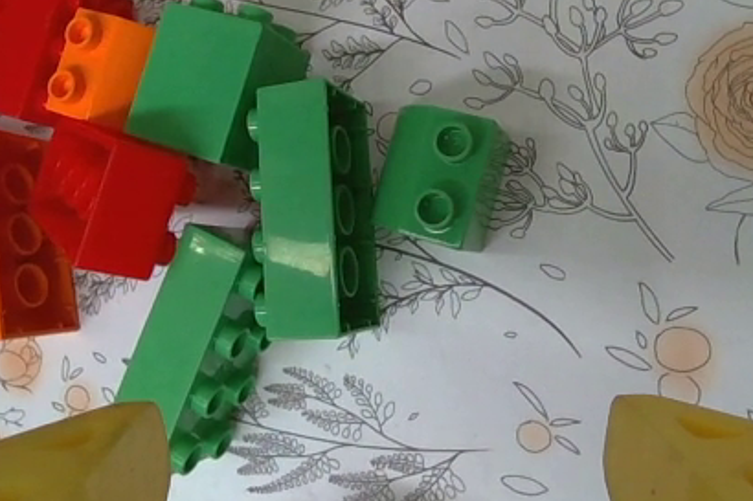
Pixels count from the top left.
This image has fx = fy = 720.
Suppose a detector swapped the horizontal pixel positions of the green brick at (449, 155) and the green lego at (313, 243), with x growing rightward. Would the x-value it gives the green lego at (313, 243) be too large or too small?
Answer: too large
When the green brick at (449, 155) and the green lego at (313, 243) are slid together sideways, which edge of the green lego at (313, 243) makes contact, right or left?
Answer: right
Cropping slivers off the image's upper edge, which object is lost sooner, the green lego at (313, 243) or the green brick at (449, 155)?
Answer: the green brick
